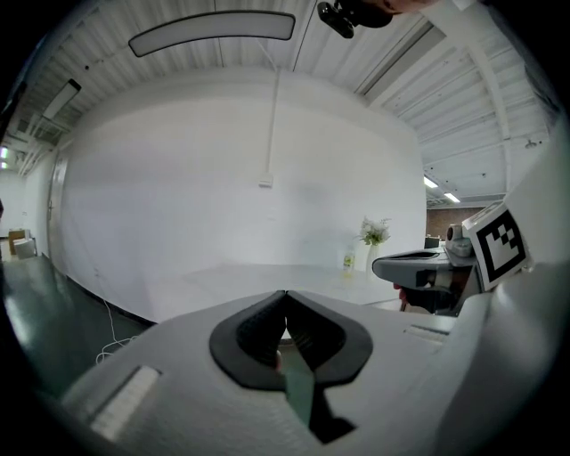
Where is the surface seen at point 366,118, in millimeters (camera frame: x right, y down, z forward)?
(847, -1131, 1023)

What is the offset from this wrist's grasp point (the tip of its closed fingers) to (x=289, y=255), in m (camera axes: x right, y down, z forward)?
(0.027, 0.140, 0.823)

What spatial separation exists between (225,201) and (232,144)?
41.8 cm

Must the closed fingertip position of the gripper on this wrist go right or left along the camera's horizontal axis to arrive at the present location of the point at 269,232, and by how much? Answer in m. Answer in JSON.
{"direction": "left", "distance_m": 0.107}

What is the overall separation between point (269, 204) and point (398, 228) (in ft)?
4.191

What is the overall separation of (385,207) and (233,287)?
1.347 m

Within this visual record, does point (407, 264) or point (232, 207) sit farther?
point (232, 207)

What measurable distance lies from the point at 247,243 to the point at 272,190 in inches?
15.85

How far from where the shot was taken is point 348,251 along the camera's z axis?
768 mm

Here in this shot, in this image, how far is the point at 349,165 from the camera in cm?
98.7

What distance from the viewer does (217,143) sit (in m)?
0.815

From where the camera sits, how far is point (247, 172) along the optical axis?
0.860 meters

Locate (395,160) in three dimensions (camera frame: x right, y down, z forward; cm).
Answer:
(118.0, -70.9, 109.1)

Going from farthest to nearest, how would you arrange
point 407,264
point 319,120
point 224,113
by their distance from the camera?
point 319,120, point 224,113, point 407,264

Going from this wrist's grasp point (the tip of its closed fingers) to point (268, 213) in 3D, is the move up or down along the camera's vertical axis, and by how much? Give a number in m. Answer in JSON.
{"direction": "up", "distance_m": 0.151}

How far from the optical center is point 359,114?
39.67 inches

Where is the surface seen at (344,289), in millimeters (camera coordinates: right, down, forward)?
(301, 308, 607)

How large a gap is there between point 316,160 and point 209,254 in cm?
102.4

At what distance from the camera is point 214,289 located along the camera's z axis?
52.5 cm

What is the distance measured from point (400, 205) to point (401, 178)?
0.971 feet

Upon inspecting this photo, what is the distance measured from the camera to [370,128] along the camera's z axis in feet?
3.374

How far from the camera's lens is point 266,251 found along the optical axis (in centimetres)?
90.6

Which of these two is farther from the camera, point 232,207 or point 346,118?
point 346,118

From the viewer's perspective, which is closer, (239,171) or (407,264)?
(407,264)

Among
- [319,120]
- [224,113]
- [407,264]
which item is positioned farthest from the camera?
[319,120]

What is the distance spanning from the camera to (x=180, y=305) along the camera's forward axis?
1.205 ft

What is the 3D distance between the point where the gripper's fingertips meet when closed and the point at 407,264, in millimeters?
137
